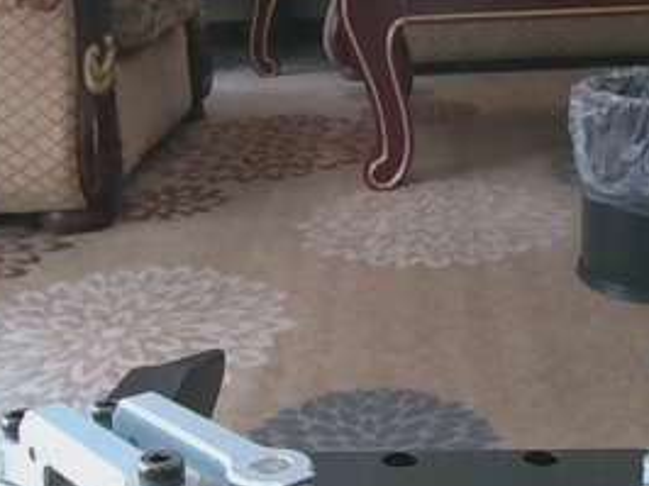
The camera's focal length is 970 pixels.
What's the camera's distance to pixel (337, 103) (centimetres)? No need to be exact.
The camera is 254 centimetres from pixel (337, 103).
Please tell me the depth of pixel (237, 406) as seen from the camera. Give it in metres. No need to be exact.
Estimated at 1.05 metres.
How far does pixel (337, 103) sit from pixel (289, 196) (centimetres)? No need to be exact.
~83 centimetres
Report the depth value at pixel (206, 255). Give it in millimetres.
I'd estimate 1514 millimetres.
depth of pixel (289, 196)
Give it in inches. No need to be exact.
I'd estimate 70 inches.
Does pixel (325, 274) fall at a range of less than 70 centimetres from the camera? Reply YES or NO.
NO
